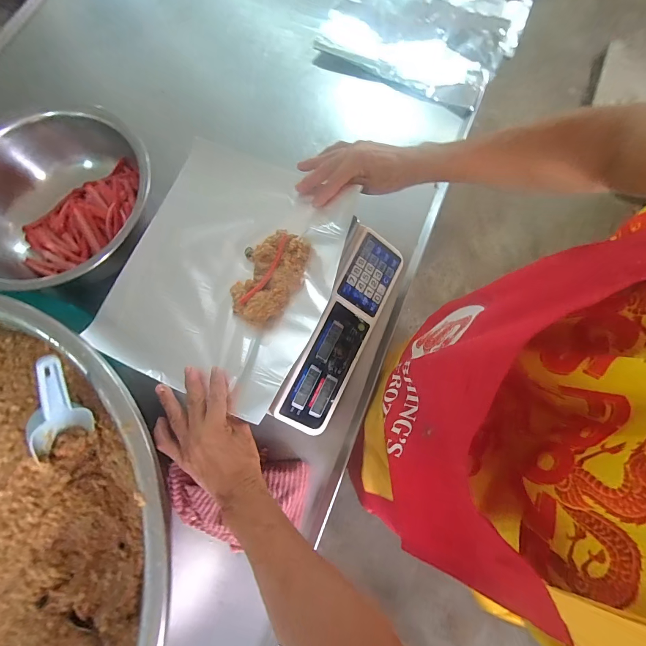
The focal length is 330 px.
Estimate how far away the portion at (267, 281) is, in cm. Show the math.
Edges: (289, 233), (252, 325)
Actual span ≈ 14.2 cm
Apparent span = sqrt((289 - 252)^2 + (325 - 233)^2) = 99 px
Distance from the camera = focal length * actual span / apparent span = 330 * 14.2 / 99 = 47.3 cm
